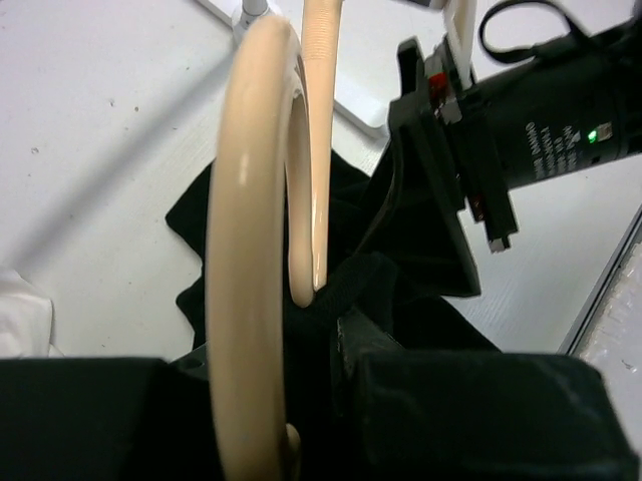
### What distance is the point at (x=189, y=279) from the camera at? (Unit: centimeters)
roughly 37 cm

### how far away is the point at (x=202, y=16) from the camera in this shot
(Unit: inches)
roughly 17 in

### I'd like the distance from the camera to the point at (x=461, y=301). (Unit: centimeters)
roughly 38 cm

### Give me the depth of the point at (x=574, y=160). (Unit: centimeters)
roughly 17 cm

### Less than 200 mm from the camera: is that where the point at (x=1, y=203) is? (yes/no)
no

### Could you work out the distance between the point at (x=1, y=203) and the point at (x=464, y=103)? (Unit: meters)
roughly 0.43 m

